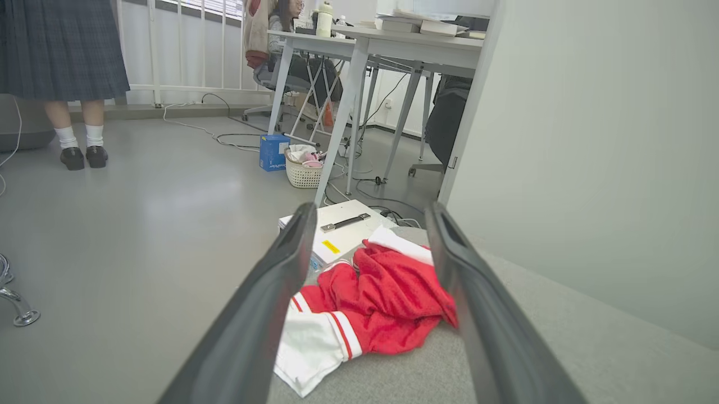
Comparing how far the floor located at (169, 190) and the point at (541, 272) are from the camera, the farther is the floor located at (169, 190).
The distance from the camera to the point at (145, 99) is 217.6 cm.
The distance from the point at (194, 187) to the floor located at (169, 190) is 10.7 cm.
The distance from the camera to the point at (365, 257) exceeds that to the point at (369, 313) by 6.1 cm.
